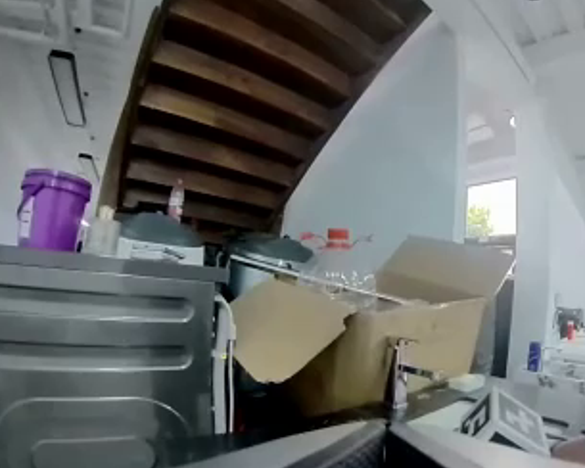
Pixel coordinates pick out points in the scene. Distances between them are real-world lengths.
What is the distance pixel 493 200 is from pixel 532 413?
4.64 metres

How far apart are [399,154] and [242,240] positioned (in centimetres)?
101.5

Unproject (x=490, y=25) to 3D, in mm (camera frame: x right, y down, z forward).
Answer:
(991, -1236, 1233)

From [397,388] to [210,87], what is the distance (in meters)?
1.87

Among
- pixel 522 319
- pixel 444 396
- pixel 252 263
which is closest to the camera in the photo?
pixel 444 396

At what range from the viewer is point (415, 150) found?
148.4cm

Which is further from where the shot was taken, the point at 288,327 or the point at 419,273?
the point at 419,273

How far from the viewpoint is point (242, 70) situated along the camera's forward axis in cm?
175.4

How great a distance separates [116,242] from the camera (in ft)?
1.96

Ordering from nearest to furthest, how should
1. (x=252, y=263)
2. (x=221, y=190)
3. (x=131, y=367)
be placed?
(x=131, y=367) → (x=252, y=263) → (x=221, y=190)

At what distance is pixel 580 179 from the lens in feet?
8.11

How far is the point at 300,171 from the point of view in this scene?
228.2 centimetres

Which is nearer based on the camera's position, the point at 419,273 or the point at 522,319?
the point at 419,273

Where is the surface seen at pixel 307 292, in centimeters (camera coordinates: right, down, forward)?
(3.9, 15.8, 78.4)

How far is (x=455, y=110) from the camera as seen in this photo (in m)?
1.30

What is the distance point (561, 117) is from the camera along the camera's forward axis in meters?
1.90

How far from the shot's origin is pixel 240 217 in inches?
102.34

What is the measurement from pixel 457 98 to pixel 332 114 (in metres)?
0.91

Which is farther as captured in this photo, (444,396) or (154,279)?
(444,396)

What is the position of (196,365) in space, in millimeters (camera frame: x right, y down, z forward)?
(-207, 259, 566)

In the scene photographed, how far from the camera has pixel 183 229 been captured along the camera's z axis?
137.8 centimetres

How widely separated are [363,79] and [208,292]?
1.75 metres

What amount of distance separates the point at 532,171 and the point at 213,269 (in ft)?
6.79
